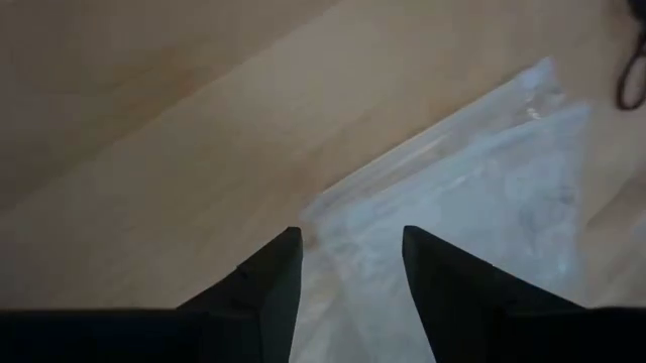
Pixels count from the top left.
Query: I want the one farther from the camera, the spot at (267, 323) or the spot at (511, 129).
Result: The spot at (511, 129)
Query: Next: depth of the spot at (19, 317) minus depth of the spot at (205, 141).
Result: Roughly -8.0 cm
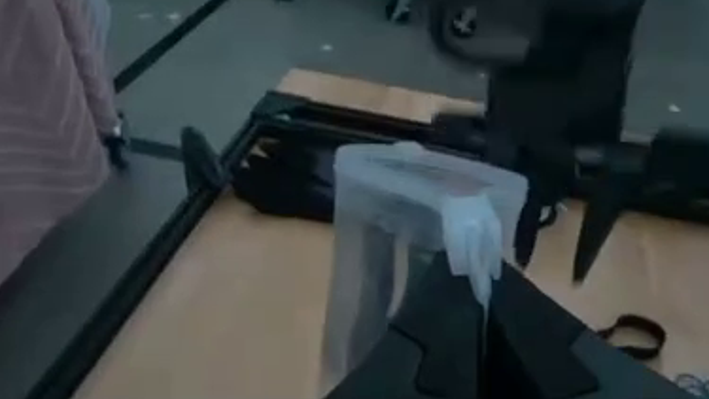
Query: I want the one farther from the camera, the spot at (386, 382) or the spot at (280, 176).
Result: The spot at (280, 176)
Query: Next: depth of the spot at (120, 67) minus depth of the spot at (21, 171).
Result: Roughly 111.4 cm
